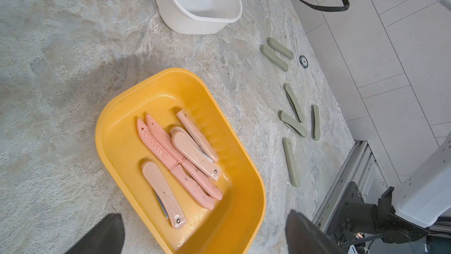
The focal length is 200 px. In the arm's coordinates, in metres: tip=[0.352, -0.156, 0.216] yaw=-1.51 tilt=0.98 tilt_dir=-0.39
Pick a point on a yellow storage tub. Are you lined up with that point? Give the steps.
Yellow storage tub: at (205, 248)
Spot straight below the gripper: (133, 202)
Error right in the image ≈ 0.119 m
Error up in the image ≈ -0.061 m
Image right, in the arm's axes = (cos(yaw), sin(yaw)) = (cos(-1.51), sin(-1.51)) = (0.061, -0.998)
Image up, in the arm's axes = (-sin(yaw), cos(yaw)) = (0.998, 0.061)
Move = error right · image right + error up · image up = 0.119 · (0.061, -0.998) + (-0.061) · (0.998, 0.061) = (-0.054, -0.122) m
New position = tip + move = (0.352, -0.156) + (-0.054, -0.122) = (0.298, -0.278) m
Length of the move = √((-0.054)² + (-0.122)²) = 0.133 m
Lined up (within 0.02 m)? 0.133 ≥ 0.02, so no
